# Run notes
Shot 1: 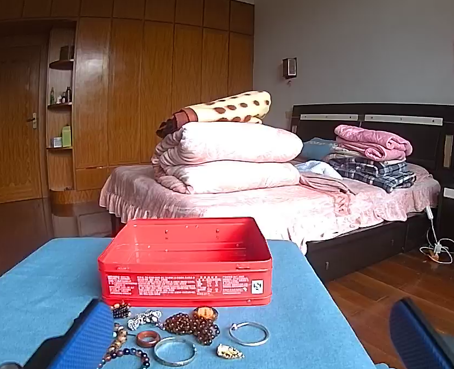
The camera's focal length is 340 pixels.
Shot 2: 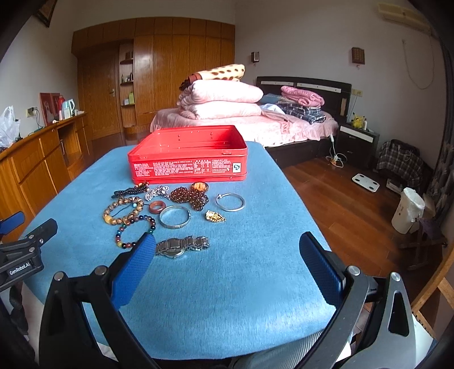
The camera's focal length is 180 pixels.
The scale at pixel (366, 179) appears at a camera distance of 1.42 metres.
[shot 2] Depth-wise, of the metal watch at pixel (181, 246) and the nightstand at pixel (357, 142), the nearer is the metal watch.
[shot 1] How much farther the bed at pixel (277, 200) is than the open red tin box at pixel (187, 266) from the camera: 1.01 metres.
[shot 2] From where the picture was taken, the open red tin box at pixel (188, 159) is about 0.32 metres away.
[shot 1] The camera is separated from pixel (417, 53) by 2.34 metres.
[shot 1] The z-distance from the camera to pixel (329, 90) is 3.22 metres.
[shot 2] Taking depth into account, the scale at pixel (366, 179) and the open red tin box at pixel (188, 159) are 1.89 metres apart.
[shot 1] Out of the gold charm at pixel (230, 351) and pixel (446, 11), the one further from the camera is pixel (446, 11).
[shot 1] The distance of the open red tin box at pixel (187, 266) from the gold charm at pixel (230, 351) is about 0.14 metres.
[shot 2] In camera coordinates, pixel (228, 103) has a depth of 1.30 metres.
